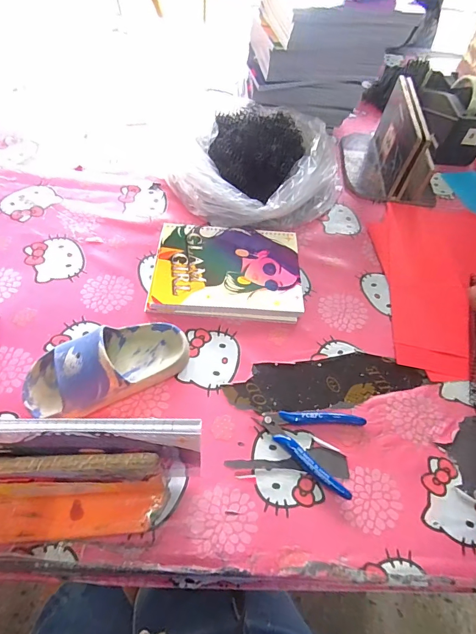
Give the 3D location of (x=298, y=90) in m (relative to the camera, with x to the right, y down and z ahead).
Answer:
(0.107, -0.398, 0.657)

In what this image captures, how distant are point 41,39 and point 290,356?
3.536 feet

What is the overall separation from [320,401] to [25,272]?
0.424m

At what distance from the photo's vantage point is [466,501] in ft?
1.274

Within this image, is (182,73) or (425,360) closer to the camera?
(425,360)

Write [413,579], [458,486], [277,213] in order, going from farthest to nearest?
[277,213] > [458,486] > [413,579]

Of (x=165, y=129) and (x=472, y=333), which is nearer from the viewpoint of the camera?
(x=472, y=333)

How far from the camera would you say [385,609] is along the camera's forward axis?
1051 mm

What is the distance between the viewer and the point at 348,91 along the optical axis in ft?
2.223

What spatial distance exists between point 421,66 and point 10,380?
1067mm

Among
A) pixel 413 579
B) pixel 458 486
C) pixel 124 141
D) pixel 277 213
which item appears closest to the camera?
pixel 413 579

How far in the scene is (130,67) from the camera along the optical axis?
0.928m

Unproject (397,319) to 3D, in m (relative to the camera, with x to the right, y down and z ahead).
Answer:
(0.219, 0.003, 0.513)

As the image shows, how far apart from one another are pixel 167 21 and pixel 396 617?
212.4 centimetres

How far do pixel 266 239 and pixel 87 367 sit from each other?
1.011 ft

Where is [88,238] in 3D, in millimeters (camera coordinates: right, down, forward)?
(-220, -115, 550)

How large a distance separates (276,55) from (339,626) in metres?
1.360

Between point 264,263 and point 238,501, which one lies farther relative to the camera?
point 264,263

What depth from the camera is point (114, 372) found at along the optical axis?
384 mm

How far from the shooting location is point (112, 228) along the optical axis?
1.859ft

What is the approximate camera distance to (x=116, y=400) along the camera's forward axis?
40.1 centimetres

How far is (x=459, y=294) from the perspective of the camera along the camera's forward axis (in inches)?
21.11

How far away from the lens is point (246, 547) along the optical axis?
1.147 ft
